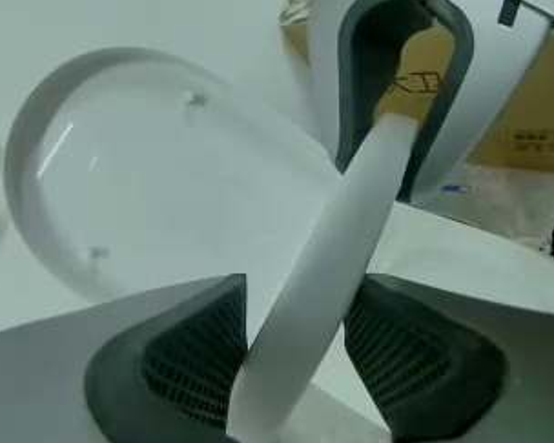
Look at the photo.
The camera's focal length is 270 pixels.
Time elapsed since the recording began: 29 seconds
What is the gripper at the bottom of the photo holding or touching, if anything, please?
A long white bar-shaped piece.
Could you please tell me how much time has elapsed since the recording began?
29 seconds.
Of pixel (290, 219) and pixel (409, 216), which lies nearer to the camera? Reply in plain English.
Comparing how far pixel (290, 219) and pixel (409, 216) are from the camera, the nearer is pixel (409, 216).
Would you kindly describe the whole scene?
Two gripper jaws with dark, ridged pads reach in from the bottom around a long white piece, and another gripper with dark pads is at its upper end. Behind them is a smooth white object with a rounded, raised rim on a pale surface. A brown cardboard box with dark printing and some clear plastic can be seen at the upper right.
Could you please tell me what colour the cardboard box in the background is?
The cardboard box is brown.
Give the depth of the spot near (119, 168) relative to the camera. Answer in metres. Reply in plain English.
The estimated depth of the spot near (119, 168) from the camera is 0.353 m.
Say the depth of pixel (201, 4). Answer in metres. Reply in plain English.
The scene depth at pixel (201, 4) is 0.482 m.
